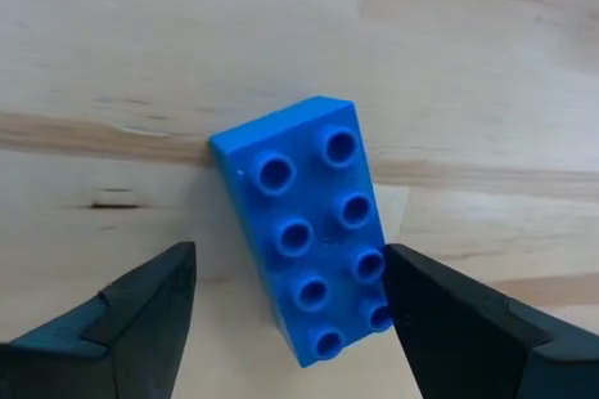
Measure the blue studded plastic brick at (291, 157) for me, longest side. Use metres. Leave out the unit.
0.065
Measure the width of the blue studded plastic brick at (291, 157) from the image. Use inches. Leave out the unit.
1.3
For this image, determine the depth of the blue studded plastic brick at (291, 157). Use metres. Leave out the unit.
0.095
